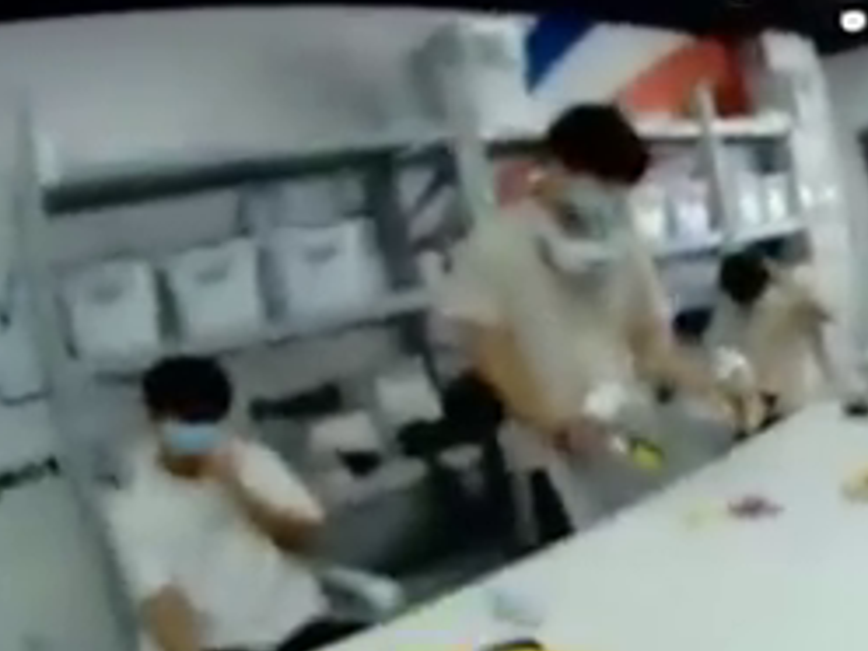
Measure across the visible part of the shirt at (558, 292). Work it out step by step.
Physical size ≈ 49.0 cm
Edges: (480, 222), (636, 362)
Size in the image = √((636 - 480)² + (362 - 222)²) = 210 px
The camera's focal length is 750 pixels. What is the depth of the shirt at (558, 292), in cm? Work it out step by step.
Depth = focal length · physical size / size in the image = 750 · 49.0 / 210 = 175.0 cm
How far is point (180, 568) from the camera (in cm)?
154.6
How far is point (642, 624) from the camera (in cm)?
102.4
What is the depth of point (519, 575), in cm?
130.7
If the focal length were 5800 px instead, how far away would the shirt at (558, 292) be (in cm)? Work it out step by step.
Depth = focal length · physical size / size in the image = 5800 · 49.0 / 210 = 1353.3 cm
